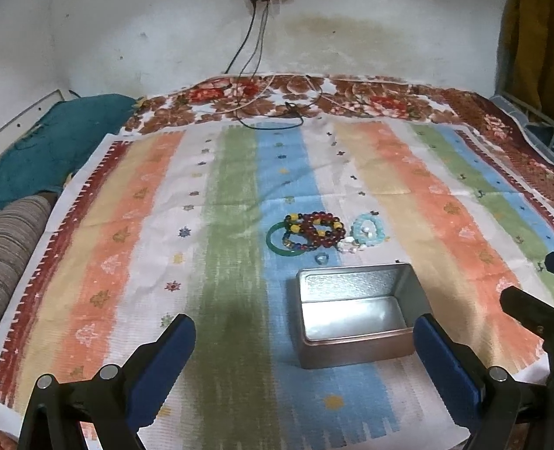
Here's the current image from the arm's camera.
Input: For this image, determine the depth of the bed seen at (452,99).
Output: Approximately 0.914 meters.
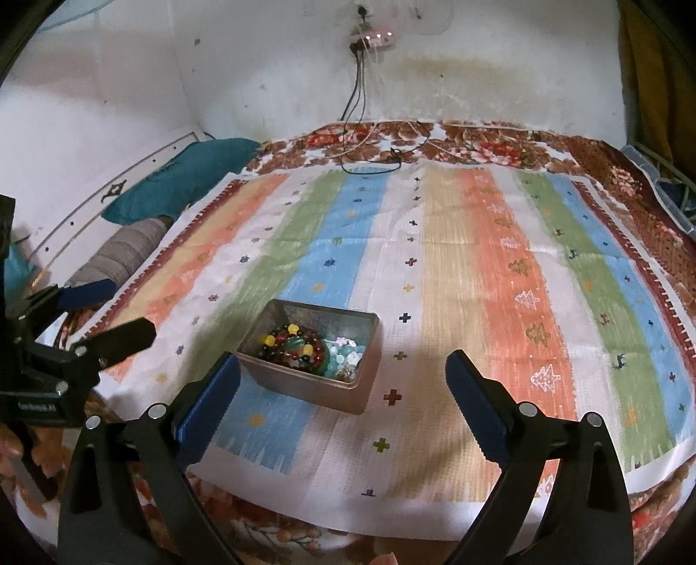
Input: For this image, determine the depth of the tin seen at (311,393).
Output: Approximately 0.261 meters.
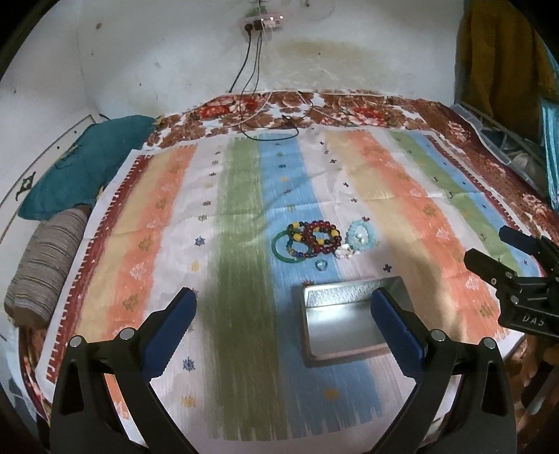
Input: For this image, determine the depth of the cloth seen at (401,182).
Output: Approximately 0.504 meters.
